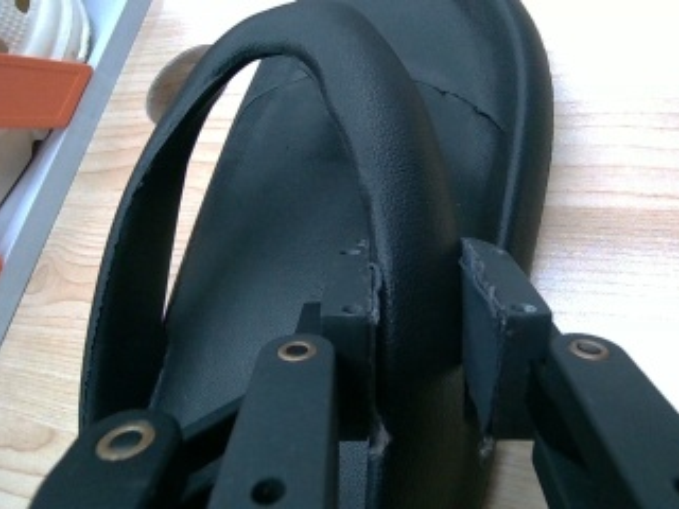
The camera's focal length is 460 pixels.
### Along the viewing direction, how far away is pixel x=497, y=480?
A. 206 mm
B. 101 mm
B. 101 mm

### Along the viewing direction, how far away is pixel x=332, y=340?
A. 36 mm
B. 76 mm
B. 76 mm

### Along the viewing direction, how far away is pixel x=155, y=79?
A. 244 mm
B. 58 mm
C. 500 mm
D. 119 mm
A. 244 mm

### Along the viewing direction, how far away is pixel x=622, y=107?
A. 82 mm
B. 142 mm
B. 142 mm

